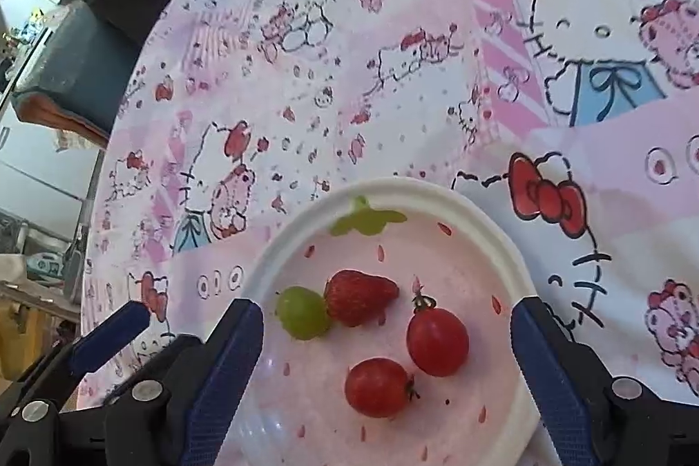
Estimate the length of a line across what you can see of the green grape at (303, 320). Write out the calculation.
Actual span ≈ 3.4 cm
Endpoints: (293, 286), (310, 340)
Span in the image = √((310 − 293)² + (340 − 286)²) = 57 px
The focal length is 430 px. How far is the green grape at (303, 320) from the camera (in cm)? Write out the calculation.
Distance from the camera = focal length × actual span ÷ span in the image = 430 × 3.4 ÷ 57 = 25.6 cm
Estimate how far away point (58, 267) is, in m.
1.818
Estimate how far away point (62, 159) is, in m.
2.057
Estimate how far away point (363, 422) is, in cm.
21.3
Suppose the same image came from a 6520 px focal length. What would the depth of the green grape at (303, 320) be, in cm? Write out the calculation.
Distance from the camera = focal length × actual span ÷ span in the image = 6520 × 3.4 ÷ 57 = 388.9 cm
